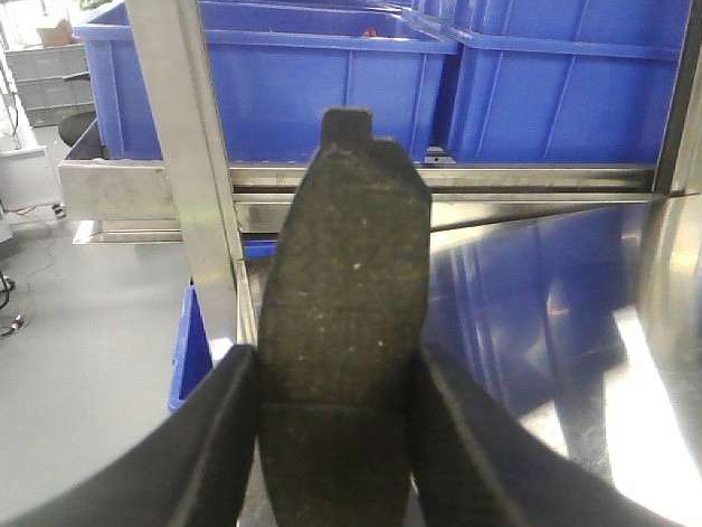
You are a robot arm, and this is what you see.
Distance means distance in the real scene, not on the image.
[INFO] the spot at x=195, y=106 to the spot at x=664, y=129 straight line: 58.5 cm
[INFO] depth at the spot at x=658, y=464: 37.2 cm
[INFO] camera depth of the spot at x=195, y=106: 55.7 cm
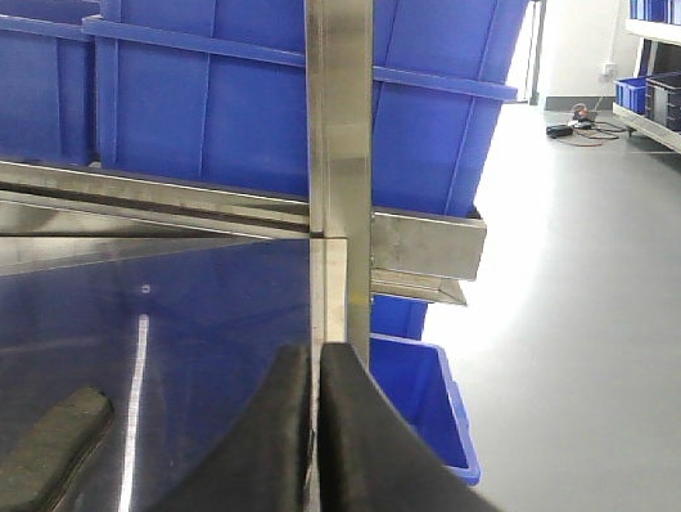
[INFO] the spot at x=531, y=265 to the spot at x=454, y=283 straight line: 187.3 cm
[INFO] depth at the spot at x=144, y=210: 69.4 cm
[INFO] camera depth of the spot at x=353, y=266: 66.1 cm
